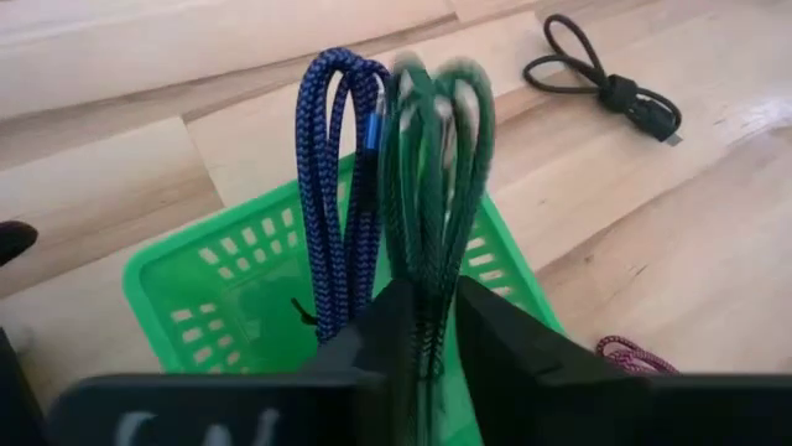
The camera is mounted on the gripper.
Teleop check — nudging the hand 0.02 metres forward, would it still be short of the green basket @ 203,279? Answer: Yes.
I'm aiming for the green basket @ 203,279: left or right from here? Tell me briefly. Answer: Left, I think.
